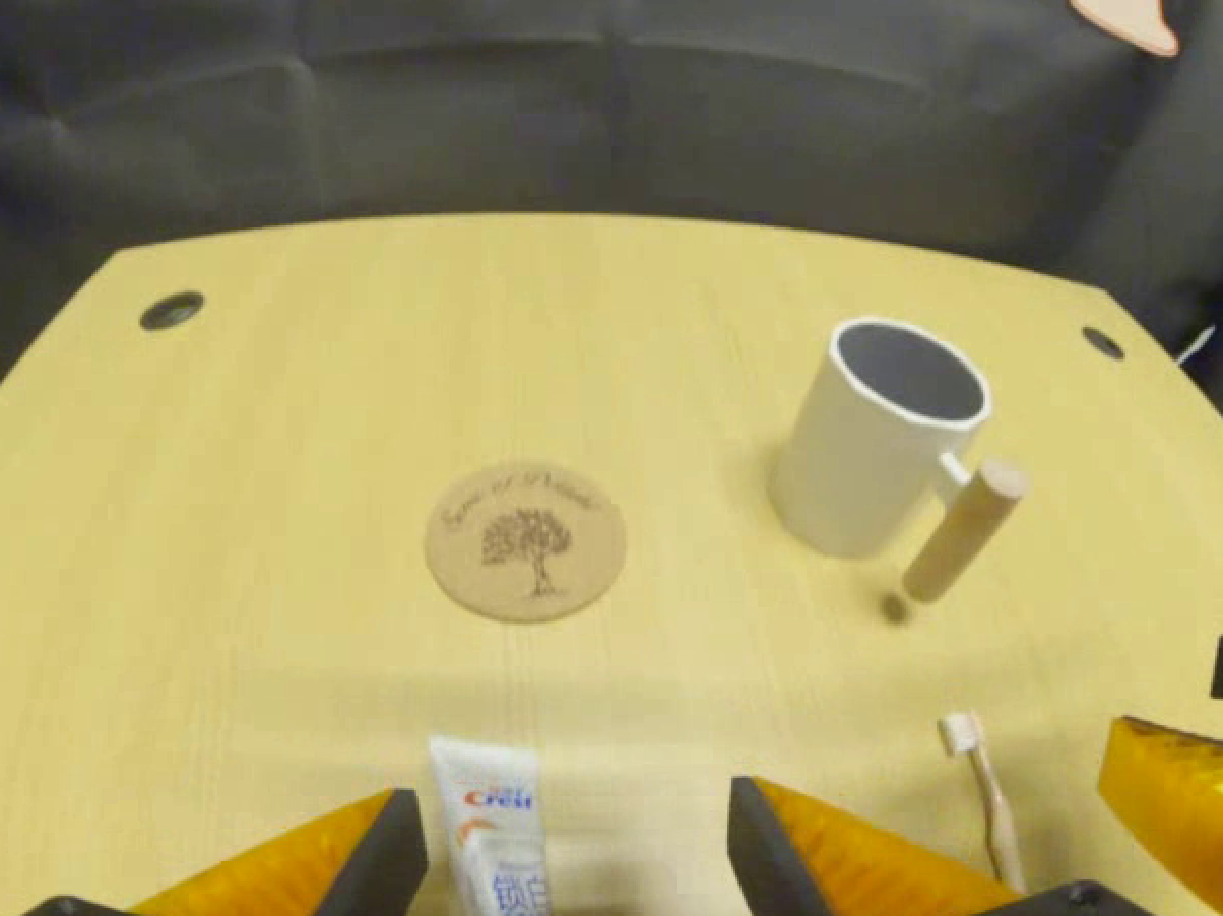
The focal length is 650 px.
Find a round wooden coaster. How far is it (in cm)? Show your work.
Location: (529, 525)
Edges: (425, 542), (624, 542)
Span in the image = 624 - 425 = 199 px
Real span ~ 9.6 cm
Distance = focal length * real span / span in the image = 650 * 9.6 / 199 = 31.4 cm
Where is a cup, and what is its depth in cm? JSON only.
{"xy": [854, 423], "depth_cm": 25.8}
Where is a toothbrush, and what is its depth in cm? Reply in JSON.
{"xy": [961, 728], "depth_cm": 24.4}
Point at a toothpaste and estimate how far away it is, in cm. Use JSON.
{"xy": [484, 774], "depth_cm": 21.3}
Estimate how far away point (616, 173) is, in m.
0.660
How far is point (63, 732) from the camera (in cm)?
21.3
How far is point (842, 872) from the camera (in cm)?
9.5
